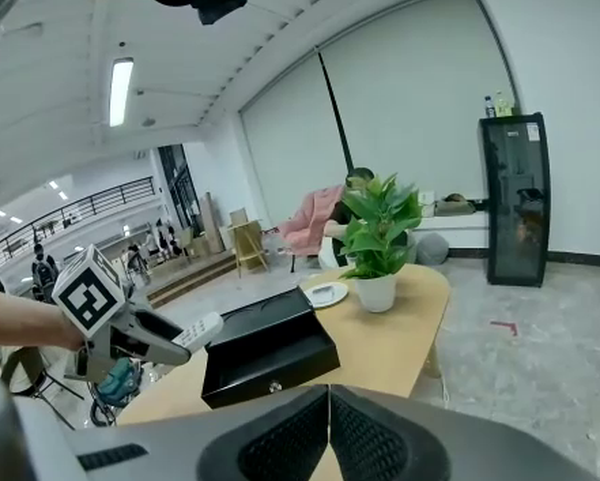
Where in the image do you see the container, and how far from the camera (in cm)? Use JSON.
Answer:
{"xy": [272, 342], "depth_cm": 40.4}

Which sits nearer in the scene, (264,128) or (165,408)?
(165,408)

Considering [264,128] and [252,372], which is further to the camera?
[264,128]

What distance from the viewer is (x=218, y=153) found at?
3817 mm

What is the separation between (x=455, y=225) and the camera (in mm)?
1556

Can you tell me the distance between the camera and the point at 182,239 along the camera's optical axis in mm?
5662

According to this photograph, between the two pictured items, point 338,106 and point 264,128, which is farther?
point 264,128

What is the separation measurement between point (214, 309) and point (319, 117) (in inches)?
98.94

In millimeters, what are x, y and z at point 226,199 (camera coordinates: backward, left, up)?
(-4086, 1440, 823)

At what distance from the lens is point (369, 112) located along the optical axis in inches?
78.97

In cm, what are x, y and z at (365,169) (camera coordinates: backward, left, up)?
(-136.0, -42.8, 49.1)

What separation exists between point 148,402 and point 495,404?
104.6cm

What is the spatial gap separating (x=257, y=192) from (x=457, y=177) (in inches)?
114.04

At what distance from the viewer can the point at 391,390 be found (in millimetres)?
234

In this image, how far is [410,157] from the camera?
1838 mm

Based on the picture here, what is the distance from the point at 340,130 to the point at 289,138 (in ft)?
2.752

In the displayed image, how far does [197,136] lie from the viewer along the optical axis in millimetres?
3971

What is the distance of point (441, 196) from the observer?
170.3 centimetres
